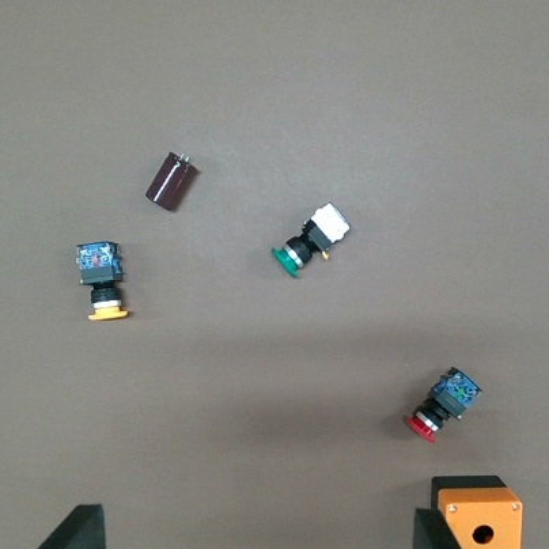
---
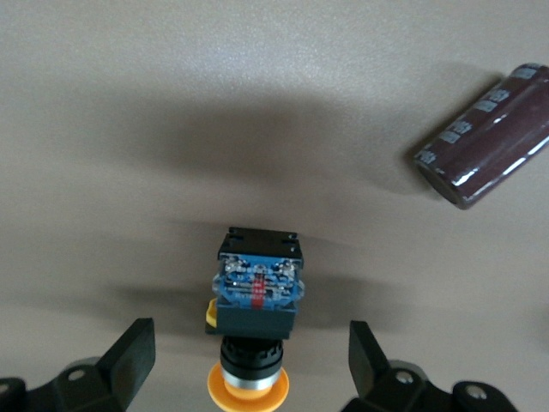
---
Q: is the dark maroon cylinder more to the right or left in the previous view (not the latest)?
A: left
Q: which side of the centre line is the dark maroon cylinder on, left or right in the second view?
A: right
